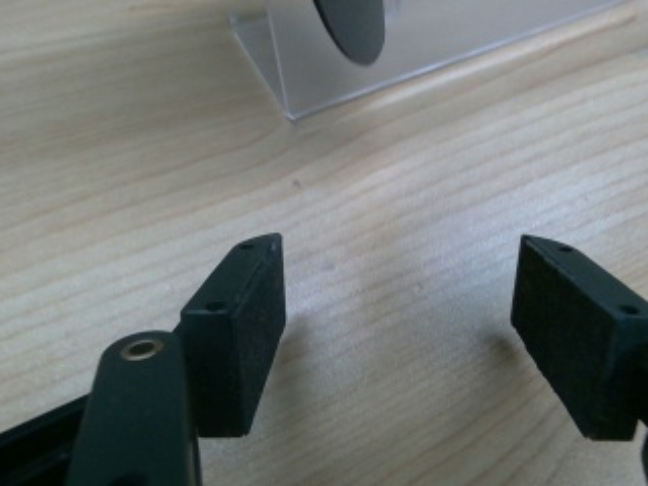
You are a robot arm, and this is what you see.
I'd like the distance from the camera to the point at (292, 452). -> It's about 9.9 centimetres away.
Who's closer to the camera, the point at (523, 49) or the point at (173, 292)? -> The point at (173, 292) is nearer the lens.
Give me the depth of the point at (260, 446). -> It's about 10.0 centimetres away.
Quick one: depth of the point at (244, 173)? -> Its depth is about 14.2 centimetres.
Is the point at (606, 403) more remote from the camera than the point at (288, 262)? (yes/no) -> No.
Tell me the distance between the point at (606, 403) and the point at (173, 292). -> Roughly 10.4 centimetres in a straight line.
